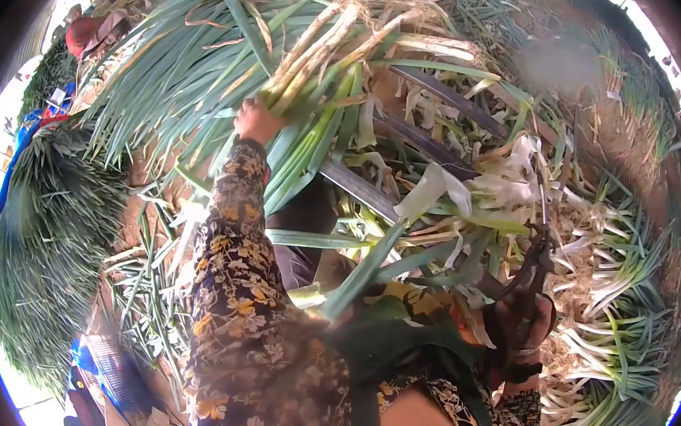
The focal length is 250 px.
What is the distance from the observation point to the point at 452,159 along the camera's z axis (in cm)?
49.5

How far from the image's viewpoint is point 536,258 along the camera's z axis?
0.982ft

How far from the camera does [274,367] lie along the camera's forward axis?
6.04 inches

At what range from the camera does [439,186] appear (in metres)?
0.493

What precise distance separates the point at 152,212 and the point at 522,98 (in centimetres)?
149.8

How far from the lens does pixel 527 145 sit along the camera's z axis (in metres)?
0.476

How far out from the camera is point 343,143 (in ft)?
1.860

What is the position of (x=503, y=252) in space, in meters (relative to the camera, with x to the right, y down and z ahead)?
(0.610, 0.139, 0.764)

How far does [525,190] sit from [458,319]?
32.8 cm

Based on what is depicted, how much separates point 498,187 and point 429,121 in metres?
0.494

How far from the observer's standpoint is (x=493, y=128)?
20.32 inches

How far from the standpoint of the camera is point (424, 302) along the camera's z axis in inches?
23.16

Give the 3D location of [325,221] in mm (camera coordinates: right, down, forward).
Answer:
(-47, 26, 751)

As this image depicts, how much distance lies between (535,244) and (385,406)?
0.335 metres

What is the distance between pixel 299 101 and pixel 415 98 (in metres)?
0.572

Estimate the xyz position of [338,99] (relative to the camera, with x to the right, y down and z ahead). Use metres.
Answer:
(-0.005, -0.251, 0.503)

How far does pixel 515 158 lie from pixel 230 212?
2.074 feet

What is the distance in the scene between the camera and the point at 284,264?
1.510 feet
